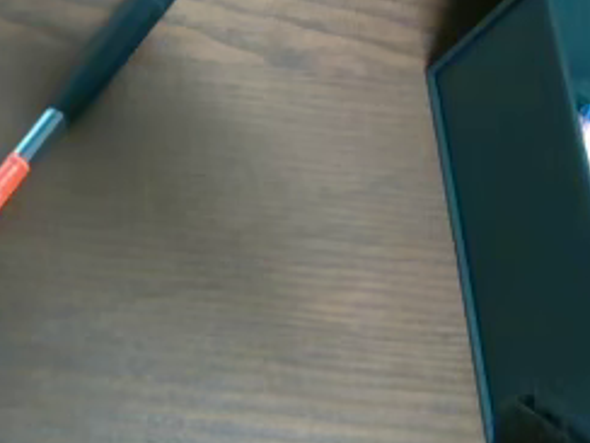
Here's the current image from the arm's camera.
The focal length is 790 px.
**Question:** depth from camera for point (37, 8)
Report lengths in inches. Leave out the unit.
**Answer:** 12.1

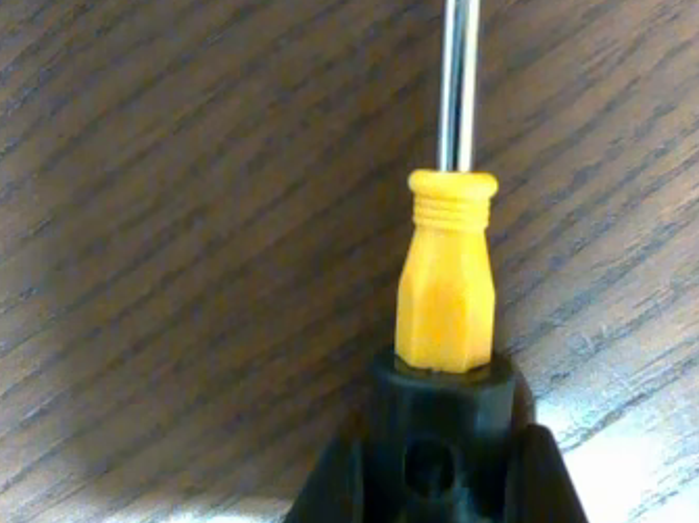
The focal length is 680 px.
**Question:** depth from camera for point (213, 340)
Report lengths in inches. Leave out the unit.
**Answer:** 3.7

